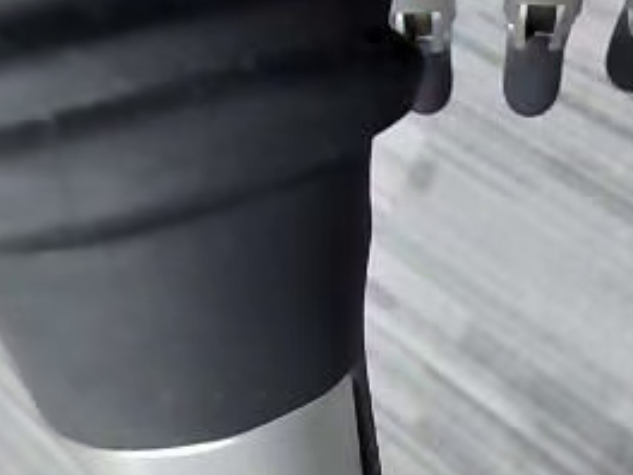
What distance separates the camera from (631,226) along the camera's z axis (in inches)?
22.83

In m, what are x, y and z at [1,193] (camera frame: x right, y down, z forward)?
(-0.020, -0.003, 0.049)

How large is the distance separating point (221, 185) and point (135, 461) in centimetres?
2.4

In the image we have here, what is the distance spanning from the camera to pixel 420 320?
69.5 cm

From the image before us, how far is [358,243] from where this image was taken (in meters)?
0.06

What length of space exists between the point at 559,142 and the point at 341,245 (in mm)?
599

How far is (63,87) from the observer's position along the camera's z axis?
4.7 cm

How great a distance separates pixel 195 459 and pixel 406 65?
0.04 m

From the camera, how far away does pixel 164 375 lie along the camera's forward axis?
0.06 m

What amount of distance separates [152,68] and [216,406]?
2.5cm

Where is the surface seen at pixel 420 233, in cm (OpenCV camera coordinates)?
(10.1, -0.4, 69.2)

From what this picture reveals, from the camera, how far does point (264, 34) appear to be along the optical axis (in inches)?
1.89

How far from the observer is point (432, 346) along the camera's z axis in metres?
0.69

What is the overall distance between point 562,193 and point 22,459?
2.757ft

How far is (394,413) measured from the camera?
2.343ft

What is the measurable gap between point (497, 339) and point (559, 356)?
0.06m

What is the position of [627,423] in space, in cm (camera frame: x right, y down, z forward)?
(26.5, 15.9, 58.5)

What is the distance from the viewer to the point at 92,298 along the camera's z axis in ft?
0.17
